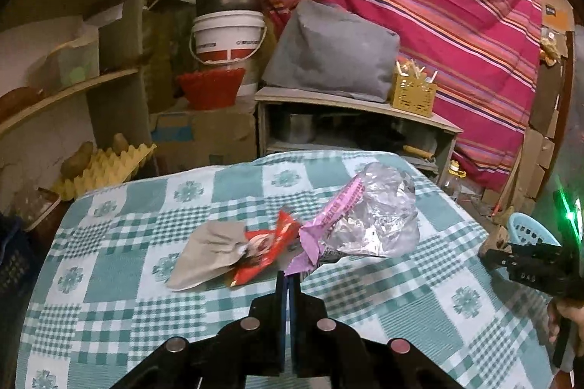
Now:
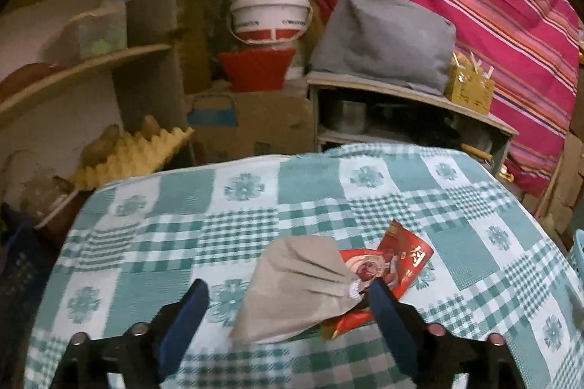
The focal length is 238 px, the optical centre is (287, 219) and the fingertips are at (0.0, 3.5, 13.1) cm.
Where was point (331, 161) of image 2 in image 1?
[256, 168]
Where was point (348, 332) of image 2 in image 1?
[247, 285]
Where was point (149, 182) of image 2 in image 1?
[118, 190]
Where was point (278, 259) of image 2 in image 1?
[201, 236]
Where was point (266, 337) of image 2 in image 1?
[188, 283]
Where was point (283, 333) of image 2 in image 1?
[198, 280]
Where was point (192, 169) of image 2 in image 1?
[151, 179]
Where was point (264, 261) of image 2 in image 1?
[192, 238]
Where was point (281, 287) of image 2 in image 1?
[201, 252]
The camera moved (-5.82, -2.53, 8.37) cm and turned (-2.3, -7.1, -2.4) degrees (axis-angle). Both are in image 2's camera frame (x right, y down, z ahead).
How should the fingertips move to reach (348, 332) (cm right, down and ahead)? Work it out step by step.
Match in image 1: (247, 285)
Lens distortion: too large to triangulate
Estimated depth ≈ 15.4 cm
Right of the camera ≈ 4.4 cm
Down from the camera ≈ 8.2 cm
From the fingertips = (right, down, depth) - fingertips = (4.4, 8.2, 15.4) - (0.0, 3.5, 13.1) = (4.4, 4.7, 2.3) cm
Would closing now pinch that exact spot? no
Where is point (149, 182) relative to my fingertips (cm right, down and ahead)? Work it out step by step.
Match in image 1: (118, 190)
Lens distortion: too large to triangulate
Estimated depth ≈ 29.2 cm
Right of the camera ≈ -19.5 cm
Down from the camera ≈ -5.2 cm
From the fingertips = (right, down, depth) - fingertips = (-19.5, -5.2, 29.2) - (0.0, 3.5, 13.1) = (-19.5, -8.7, 16.1) cm
Would closing now pinch that exact spot? no
